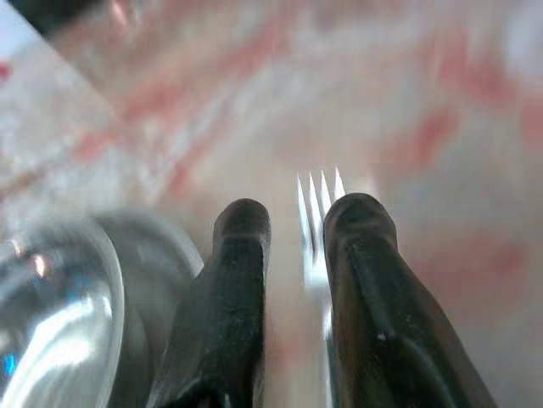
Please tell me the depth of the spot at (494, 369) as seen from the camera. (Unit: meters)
Roughly 0.104 meters.
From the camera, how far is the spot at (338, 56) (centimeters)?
Looks like 23.2 centimeters.
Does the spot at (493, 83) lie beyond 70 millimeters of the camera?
Yes
